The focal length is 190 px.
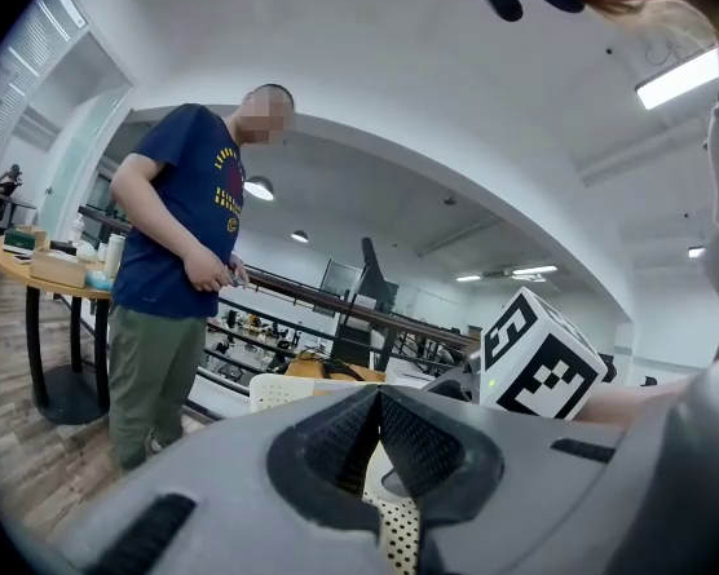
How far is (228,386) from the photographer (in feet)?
3.78

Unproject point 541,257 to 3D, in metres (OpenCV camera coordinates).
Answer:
(4.238, -0.721, 3.462)

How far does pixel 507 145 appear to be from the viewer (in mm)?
1338

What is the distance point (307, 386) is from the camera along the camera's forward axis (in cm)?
25.5

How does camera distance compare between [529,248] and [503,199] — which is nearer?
[503,199]

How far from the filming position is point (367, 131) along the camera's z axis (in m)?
1.14

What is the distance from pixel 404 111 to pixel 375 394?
6.118 feet

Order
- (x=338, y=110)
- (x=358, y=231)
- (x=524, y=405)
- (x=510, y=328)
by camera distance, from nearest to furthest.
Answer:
1. (x=524, y=405)
2. (x=510, y=328)
3. (x=338, y=110)
4. (x=358, y=231)

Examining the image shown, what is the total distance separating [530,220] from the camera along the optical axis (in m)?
1.27

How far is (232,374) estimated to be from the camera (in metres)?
3.40

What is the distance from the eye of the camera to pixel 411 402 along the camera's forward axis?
83 millimetres

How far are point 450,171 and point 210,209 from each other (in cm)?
146.8

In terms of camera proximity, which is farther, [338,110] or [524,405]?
[338,110]

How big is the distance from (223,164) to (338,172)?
11.277 feet

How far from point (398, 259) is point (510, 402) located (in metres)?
5.60

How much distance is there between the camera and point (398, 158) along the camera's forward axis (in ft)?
4.24

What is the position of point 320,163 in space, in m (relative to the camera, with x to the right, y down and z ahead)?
(-0.752, -2.282, 3.230)

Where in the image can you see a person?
(176,260)
